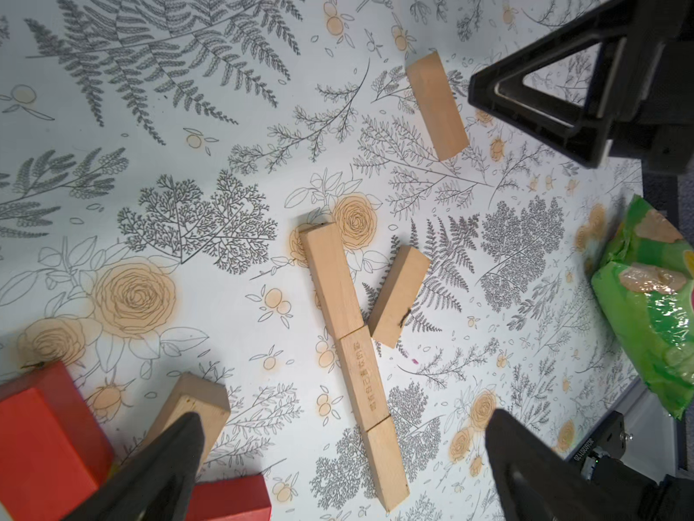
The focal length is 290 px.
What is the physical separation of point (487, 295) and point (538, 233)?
0.101m

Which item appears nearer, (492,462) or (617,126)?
(492,462)

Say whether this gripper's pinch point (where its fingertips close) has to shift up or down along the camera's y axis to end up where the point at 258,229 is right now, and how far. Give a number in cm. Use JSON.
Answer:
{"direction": "up", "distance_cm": 6.9}

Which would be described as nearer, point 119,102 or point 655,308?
point 119,102

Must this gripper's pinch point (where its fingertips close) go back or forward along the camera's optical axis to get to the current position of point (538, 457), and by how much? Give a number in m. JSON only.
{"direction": "back", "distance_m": 0.025}

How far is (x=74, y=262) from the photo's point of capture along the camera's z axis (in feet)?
0.486

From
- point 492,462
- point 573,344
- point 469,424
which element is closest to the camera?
point 492,462

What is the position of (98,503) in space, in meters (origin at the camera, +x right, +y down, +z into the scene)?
(-0.055, 0.050, 0.063)

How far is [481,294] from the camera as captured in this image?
297mm

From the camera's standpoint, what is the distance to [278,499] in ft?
0.691

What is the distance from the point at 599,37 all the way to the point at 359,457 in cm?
28.7

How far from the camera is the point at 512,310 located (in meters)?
0.321

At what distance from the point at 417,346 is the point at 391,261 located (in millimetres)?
78

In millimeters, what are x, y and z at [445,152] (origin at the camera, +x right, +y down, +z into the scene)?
(83, -85, 248)

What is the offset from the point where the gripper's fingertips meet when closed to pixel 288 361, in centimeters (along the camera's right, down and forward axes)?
(-4.0, 1.7, 11.1)

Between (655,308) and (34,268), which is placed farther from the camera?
(655,308)

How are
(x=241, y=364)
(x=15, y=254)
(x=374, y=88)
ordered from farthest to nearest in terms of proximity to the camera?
(x=374, y=88) > (x=241, y=364) > (x=15, y=254)

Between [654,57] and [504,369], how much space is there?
0.281m

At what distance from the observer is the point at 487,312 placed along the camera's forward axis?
0.303 m

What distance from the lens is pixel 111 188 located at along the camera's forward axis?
0.503 feet

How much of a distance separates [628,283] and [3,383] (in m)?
0.530

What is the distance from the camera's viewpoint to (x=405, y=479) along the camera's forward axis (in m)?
0.248

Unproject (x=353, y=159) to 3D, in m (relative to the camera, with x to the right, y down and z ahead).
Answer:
(0.005, -0.071, 0.219)

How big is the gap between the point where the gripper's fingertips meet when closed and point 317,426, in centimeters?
14.4

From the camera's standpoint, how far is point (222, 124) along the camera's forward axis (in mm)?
176

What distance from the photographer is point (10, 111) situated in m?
0.133

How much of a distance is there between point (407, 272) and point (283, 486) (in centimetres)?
17.4
